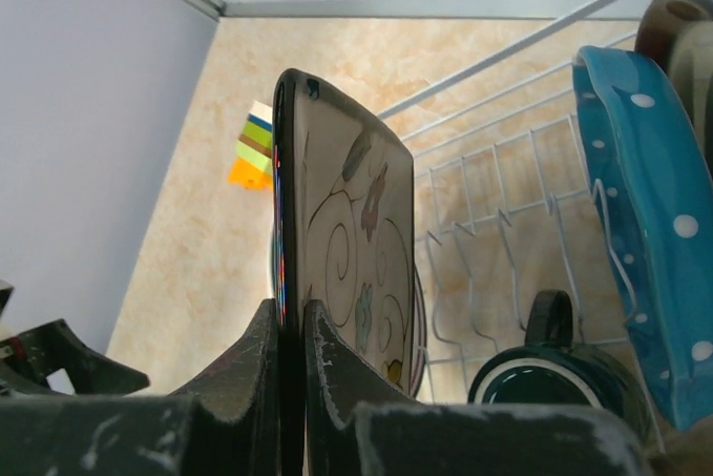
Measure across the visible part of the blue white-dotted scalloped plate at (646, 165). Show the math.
Physical size ≈ 15.8 cm
Edge pixels: (618, 49), (709, 414)
Apparent size = √((709 - 618)² + (414 - 49)²) = 376 px
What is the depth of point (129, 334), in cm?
80.0
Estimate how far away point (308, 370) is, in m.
0.091
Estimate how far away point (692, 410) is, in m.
0.186
